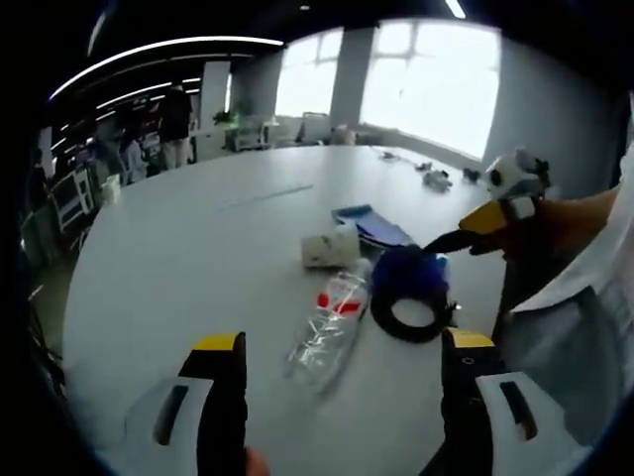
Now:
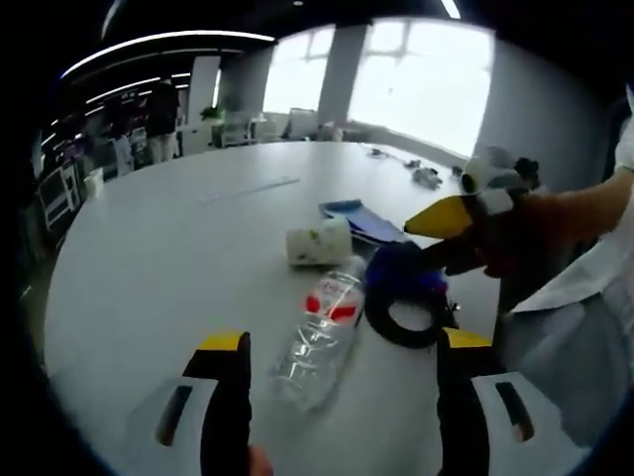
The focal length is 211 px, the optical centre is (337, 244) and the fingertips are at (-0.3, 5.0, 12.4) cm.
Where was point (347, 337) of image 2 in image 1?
[352, 329]
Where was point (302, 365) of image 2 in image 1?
[312, 351]
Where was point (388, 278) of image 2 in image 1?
[393, 278]
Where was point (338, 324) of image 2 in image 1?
[344, 318]
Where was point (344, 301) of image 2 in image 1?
[350, 299]
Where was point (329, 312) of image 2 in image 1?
[337, 308]
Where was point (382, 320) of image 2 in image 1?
[386, 317]
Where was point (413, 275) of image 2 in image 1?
[416, 276]
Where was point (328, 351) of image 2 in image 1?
[335, 340]
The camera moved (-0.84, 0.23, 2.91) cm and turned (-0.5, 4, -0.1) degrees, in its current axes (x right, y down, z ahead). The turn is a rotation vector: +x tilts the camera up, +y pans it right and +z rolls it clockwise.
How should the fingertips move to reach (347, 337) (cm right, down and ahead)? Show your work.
Same point in image 1: (352, 329)
Lens distortion: small
Without the rotation = (352, 329) rotated by (0.5, -4, 0.1) degrees = (337, 327)
Disparity in x = 337 − 347 = -10 px
Pixels from centre = 337 − 337 = 0 px
Depth = (focal length × move right − pixels from centre × move ahead) ÷ disparity = (211 × (-0.84) − 0 × 2.91) ÷ (-10) = (-177.24 − 0) ÷ (-10) = -177.24 ÷ (-10) = 17.7 cm
Right of the camera ≈ 0.9 cm
Down from the camera ≈ 8.4 cm
From the fingertips = (right, down, depth) − fingertips = (0.9, 8.4, 17.7) − (-0.3, 5.0, 12.4) = (1.2, 3.4, 5.3) cm
Is that point where the fingertips would close? no
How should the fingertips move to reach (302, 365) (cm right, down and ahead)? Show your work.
Same point in image 1: (312, 351)
Lens distortion: too large to triangulate
Estimated depth ≈ 13.5 cm
Right of the camera ≈ -2.6 cm
Down from the camera ≈ 8.9 cm
From the fingertips = (right, down, depth) − fingertips = (-2.6, 8.9, 13.5) − (-0.3, 5.0, 12.4) = (-2.3, 3.9, 1.1) cm
Is that point where the fingertips would close? no
